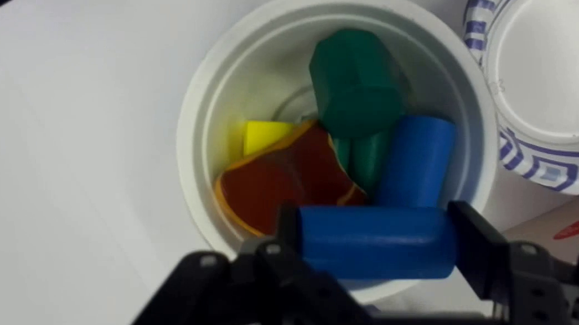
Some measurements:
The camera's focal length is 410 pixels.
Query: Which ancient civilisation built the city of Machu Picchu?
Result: The Inca civilisation.
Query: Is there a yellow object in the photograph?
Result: Yes, a yellow object is visible.
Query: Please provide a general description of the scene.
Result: A black gripper holds a blue object above a white bowl on a pale surface. The bowl contains several colourful items, including green, blue and yellow pieces and a brown item with orange edges. Part of a white dish with a blue patterned rim appears at the upper right.
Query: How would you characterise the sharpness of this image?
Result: Somewhat soft and slightly blurry.
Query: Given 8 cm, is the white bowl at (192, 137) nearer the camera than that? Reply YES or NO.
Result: NO
